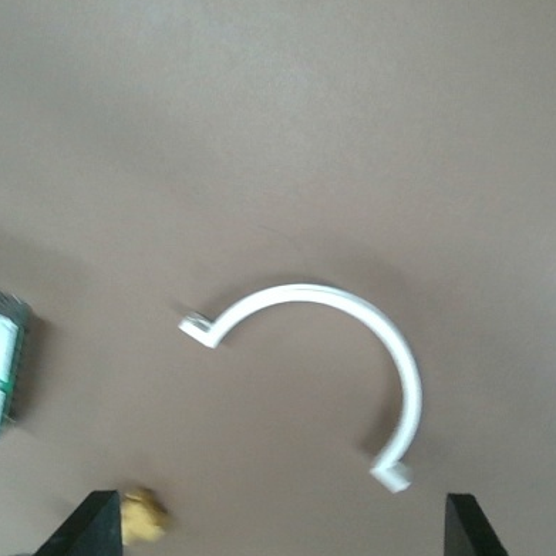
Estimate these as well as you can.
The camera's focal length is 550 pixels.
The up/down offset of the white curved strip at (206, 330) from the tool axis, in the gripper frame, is 3 cm up.
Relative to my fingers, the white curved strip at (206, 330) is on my left.
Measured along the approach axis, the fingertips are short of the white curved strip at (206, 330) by 23 cm.
